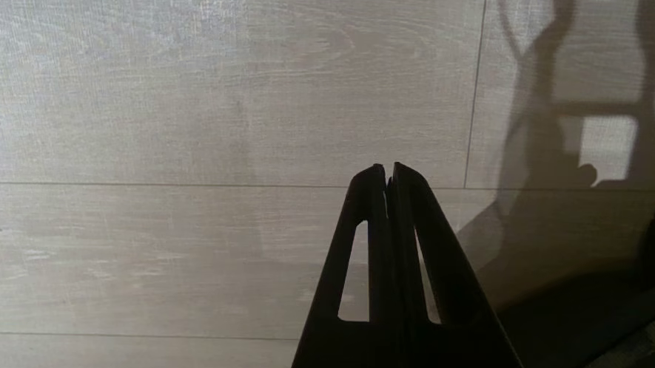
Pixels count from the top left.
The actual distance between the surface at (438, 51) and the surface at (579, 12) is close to 124 mm.
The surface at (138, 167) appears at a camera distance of 491 mm.
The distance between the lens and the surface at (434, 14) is 421 mm.
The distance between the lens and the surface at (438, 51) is 432 mm.
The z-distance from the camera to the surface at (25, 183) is 507 mm.
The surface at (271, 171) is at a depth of 484 mm.
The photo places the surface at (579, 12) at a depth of 412 mm.
